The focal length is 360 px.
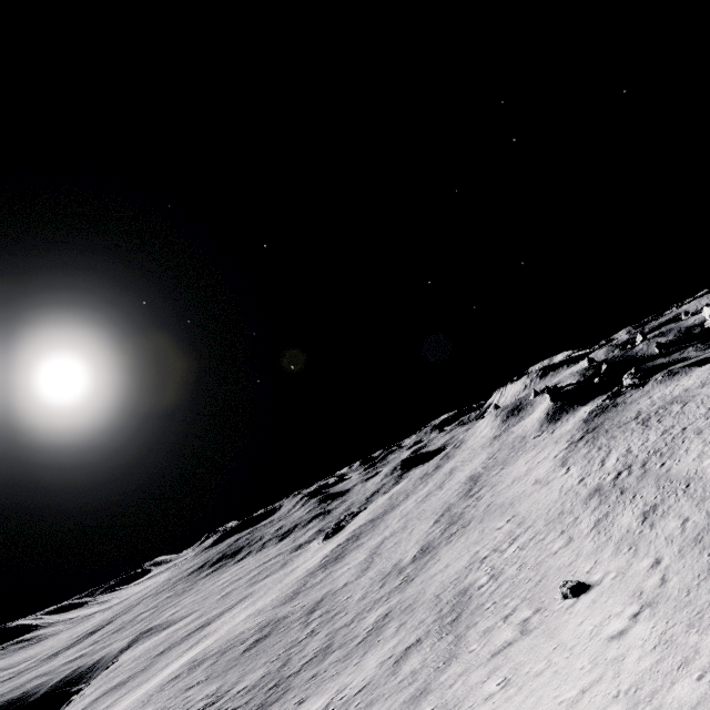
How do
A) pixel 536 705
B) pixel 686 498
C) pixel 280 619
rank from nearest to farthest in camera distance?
1. pixel 536 705
2. pixel 686 498
3. pixel 280 619

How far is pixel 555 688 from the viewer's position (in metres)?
12.3

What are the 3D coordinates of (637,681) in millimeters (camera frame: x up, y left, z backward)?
(-9455, -8171, -10273)

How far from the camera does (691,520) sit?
1661 centimetres

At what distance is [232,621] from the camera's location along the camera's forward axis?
66.8 m

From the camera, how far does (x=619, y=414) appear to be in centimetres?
4531

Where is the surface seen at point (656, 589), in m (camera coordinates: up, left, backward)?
(-9.22, -11.84, -13.95)

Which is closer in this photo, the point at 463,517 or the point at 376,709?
the point at 376,709

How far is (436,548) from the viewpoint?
3953cm

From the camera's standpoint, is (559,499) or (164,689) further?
(164,689)

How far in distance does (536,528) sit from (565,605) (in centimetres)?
1256

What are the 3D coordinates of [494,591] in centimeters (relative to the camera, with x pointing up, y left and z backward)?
(-1601, -941, -2400)

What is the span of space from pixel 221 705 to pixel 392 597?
55.5 feet

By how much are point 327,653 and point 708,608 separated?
29.0 m

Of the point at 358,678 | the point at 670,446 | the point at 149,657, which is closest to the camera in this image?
the point at 358,678

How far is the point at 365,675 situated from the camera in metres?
24.0

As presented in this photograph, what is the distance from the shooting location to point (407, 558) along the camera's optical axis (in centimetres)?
4241

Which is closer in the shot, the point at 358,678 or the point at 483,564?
the point at 358,678

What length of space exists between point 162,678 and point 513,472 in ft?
186

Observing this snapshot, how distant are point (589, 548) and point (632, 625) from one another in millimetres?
8846

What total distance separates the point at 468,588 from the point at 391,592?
11554 mm

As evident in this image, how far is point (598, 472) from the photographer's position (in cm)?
3073

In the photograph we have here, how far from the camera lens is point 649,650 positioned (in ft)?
36.5
